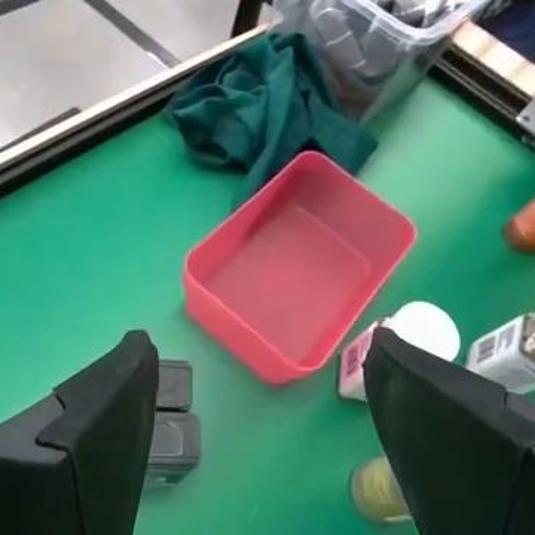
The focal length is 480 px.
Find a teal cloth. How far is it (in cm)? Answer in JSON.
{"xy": [256, 113], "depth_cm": 45.4}
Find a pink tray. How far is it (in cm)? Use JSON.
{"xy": [289, 269], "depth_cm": 45.1}
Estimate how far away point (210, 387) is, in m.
0.39
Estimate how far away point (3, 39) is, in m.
1.76
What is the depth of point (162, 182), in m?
0.48
